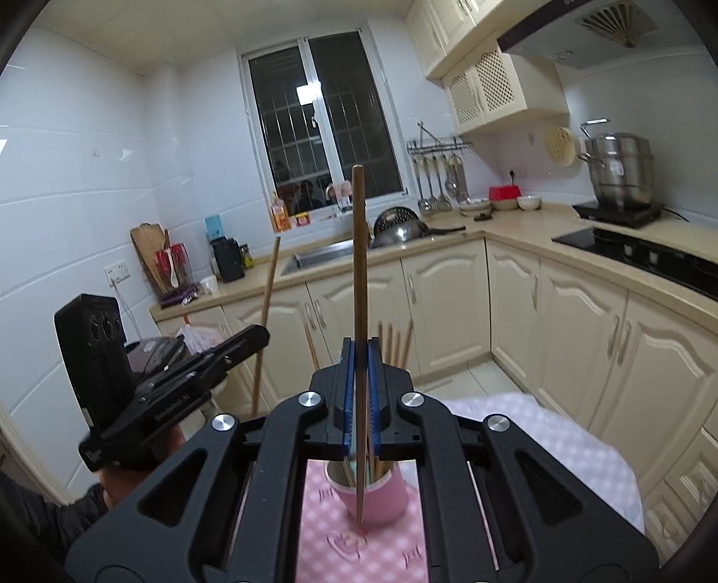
What distance is there between the point at <545, 203> and the wall rack near <439, 148>?
=> 0.76 meters
What distance is the pink checked tablecloth near <561, 439> from the camera at?
=> 0.27 meters
Between the point at <391, 302> and the pink cup near <381, 498>, how far is it?
=> 1.06 meters
Estimate the true distance between the point at <447, 164> and the pink checked tablecloth near <561, 439>.
=> 1.73 meters
The point at <204, 76> or the pink cup near <381, 498>, which one's closer?
=> The pink cup near <381, 498>
